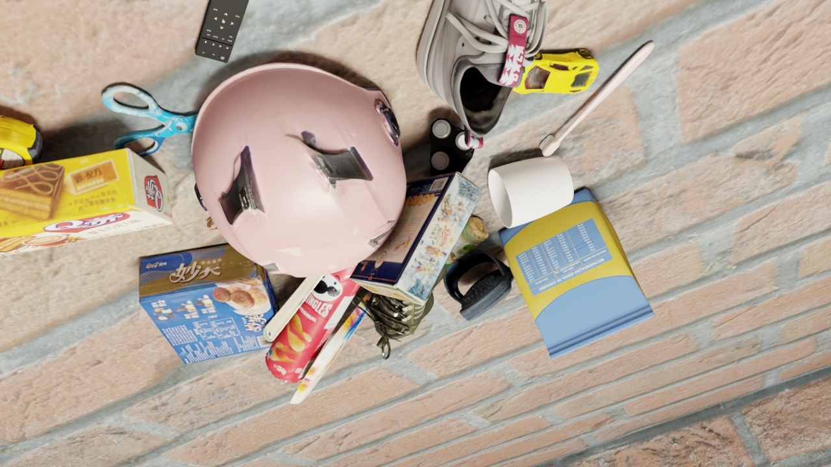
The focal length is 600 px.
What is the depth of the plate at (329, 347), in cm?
95.6
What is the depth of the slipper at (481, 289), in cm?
89.9
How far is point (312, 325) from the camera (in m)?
0.82
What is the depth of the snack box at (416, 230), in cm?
68.9
